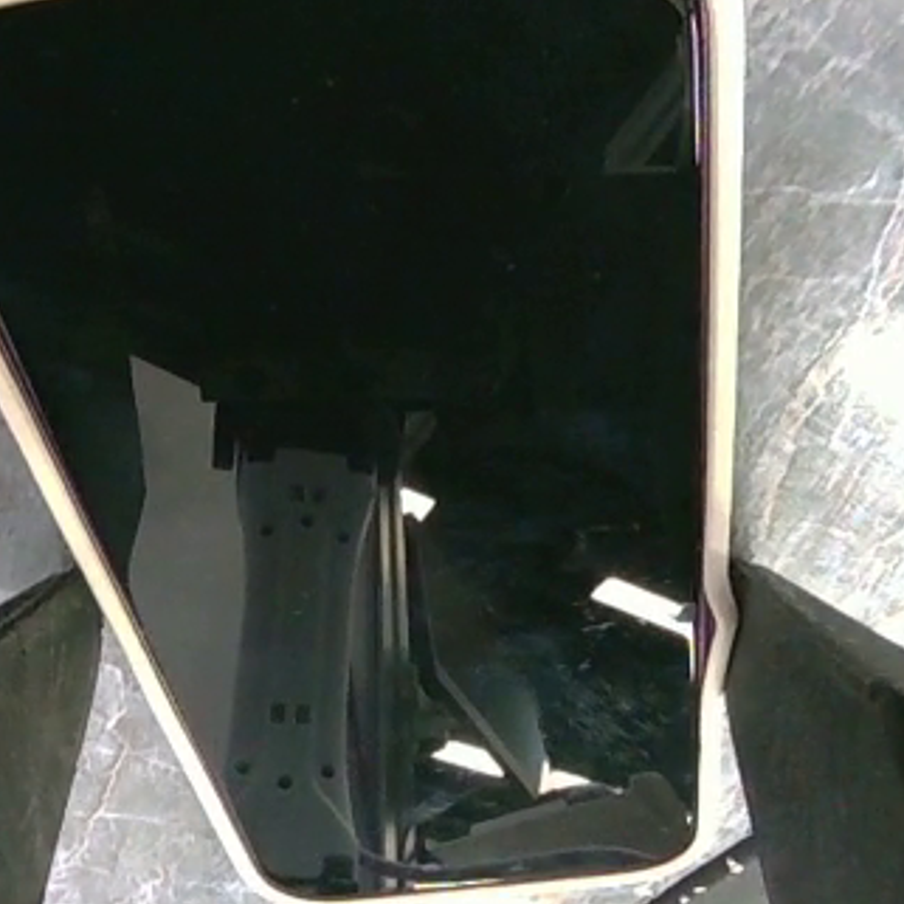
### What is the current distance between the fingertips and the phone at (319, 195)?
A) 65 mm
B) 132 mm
A)

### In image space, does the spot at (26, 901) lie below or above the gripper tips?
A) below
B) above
A)

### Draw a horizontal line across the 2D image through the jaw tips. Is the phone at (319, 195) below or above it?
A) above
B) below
A)

